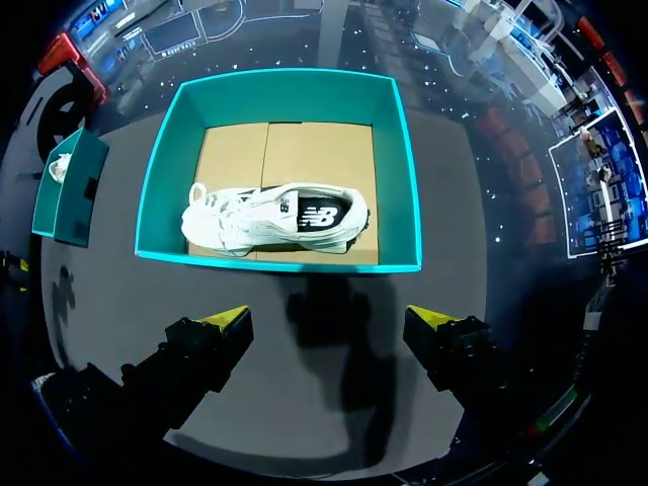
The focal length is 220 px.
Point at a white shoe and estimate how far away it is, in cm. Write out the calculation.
Location: (274, 217)
Edge pixels: (275, 186), (275, 245)
Size in pixels = 245 - 186 = 59 px
Physical size ≈ 7.5 cm
Distance from the camera = focal length · physical size / size in pixels = 220 · 7.5 / 59 = 28.0 cm
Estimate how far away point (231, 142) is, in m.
0.372
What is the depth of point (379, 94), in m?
0.311
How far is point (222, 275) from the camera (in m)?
0.342
